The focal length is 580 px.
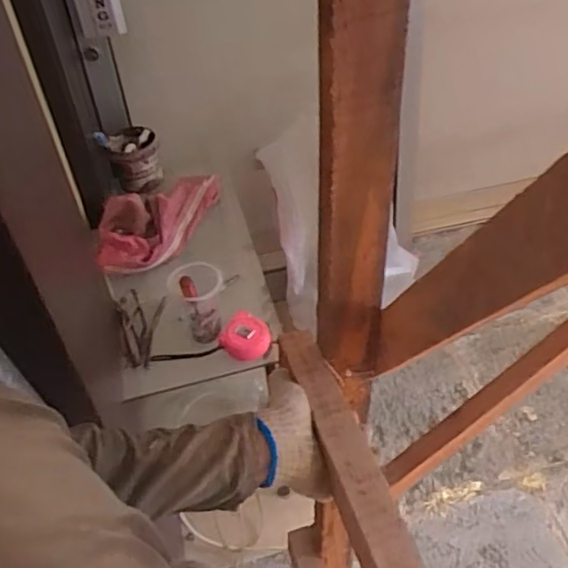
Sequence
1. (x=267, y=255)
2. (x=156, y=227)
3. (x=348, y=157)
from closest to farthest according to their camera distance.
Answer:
(x=348, y=157) < (x=156, y=227) < (x=267, y=255)

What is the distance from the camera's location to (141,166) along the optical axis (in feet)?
4.740

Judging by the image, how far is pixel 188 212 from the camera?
4.353 ft

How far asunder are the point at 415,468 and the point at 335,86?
71.6 cm

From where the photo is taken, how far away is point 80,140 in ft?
4.457

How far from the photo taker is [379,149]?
427 millimetres

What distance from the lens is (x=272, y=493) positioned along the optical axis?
5.127 ft

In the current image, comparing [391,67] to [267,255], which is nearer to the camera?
[391,67]

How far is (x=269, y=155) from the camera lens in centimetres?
161.2

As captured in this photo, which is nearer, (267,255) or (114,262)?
(114,262)

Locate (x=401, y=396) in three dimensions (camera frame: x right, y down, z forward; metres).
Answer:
(0.364, 0.346, 1.799)

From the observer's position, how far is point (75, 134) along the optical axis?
4.402 feet

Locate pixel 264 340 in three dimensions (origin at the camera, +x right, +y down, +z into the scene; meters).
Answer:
(-0.035, 0.103, 1.068)

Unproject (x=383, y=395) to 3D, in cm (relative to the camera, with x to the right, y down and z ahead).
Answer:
(30.7, 34.1, 179.2)

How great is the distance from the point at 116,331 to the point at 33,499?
958 millimetres

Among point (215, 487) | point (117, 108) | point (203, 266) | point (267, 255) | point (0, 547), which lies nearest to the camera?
point (0, 547)

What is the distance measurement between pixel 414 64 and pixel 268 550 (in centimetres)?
127.3

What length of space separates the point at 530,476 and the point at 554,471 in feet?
0.230

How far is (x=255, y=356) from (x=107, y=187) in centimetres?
66.4

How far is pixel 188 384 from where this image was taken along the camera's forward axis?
1.068 meters

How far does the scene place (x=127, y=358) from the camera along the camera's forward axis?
44.06 inches

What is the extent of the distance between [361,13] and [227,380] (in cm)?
79.6

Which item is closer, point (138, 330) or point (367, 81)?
point (367, 81)
